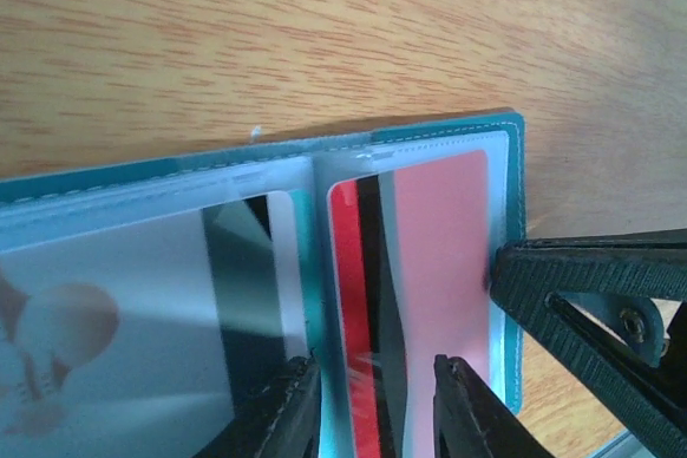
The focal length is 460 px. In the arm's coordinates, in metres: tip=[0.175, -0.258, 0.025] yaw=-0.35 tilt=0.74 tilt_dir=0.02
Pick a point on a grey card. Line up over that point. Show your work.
Grey card: pixel (129, 319)
Going straight down, the gripper lands at: (353, 367)
Error right in the picture ~ -0.042 m
Error up in the picture ~ 0.022 m
Picture right, in the arm's axes = (cos(yaw), sin(yaw)) = (cos(-0.35), sin(-0.35)) = (0.939, -0.343)
Picture up, in the arm's axes = (-sin(yaw), cos(yaw)) = (0.343, 0.939)
Move = error right * picture right + error up * picture up = -0.042 * (0.939, -0.343) + 0.022 * (0.343, 0.939) = (-0.032, 0.035) m
Target = tip + move = (0.175, -0.258) + (-0.032, 0.035) = (0.143, -0.223) m
Distance to move = sqrt((-0.032)**2 + 0.035**2) = 0.047 m
Lined up already (within 0.02 m)? 0.047 >= 0.02, so no
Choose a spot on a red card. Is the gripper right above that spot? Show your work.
Red card: pixel (437, 283)
Going straight down, the gripper lands at: (353, 367)
Error right in the picture ~ 0.026 m
Error up in the picture ~ 0.014 m
Picture right, in the arm's axes = (cos(yaw), sin(yaw)) = (cos(-0.35), sin(-0.35)) = (0.939, -0.343)
Picture up, in the arm's axes = (-sin(yaw), cos(yaw)) = (0.343, 0.939)
Move = error right * picture right + error up * picture up = 0.026 * (0.939, -0.343) + 0.014 * (0.343, 0.939) = (0.029, 0.004) m
Target = tip + move = (0.175, -0.258) + (0.029, 0.004) = (0.204, -0.254) m
Distance to move = sqrt(0.029**2 + 0.004**2) = 0.029 m
Lined up (within 0.02 m)? 0.029 >= 0.02, so no
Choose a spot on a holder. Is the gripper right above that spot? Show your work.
Holder: pixel (449, 135)
Going straight down, the gripper lands at: (353, 367)
Error right in the picture ~ 0.035 m
Error up in the picture ~ 0.050 m
Picture right, in the arm's axes = (cos(yaw), sin(yaw)) = (cos(-0.35), sin(-0.35)) = (0.939, -0.343)
Picture up, in the arm's axes = (-sin(yaw), cos(yaw)) = (0.343, 0.939)
Move = error right * picture right + error up * picture up = 0.035 * (0.939, -0.343) + 0.050 * (0.343, 0.939) = (0.050, 0.035) m
Target = tip + move = (0.175, -0.258) + (0.050, 0.035) = (0.225, -0.223) m
Distance to move = sqrt(0.050**2 + 0.035**2) = 0.061 m
Lined up (within 0.02 m)? 0.061 >= 0.02, so no
